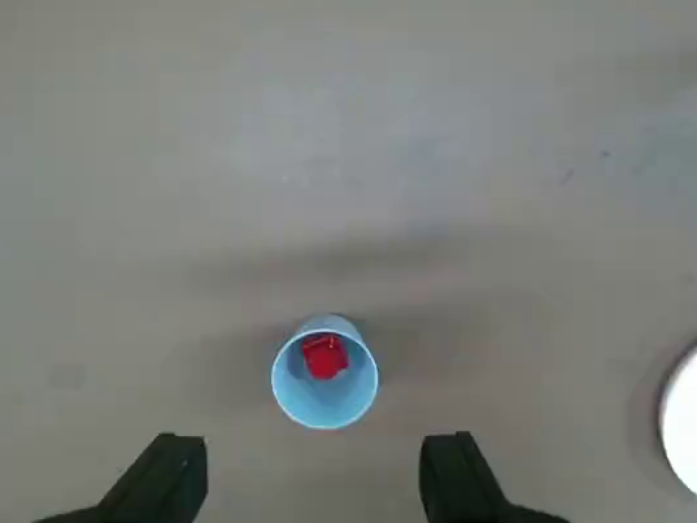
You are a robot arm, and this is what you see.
> How far into the scene is the cup at (326, 373), counting from the camera? Report lengths in centimetres. Spell it out.
thirty-nine centimetres
> point (583, 188) further than 30 centimetres from cam
yes
> In this picture, how far from the camera is point (563, 227)? Report lengths in centimetres. Spell it out.
forty-three centimetres
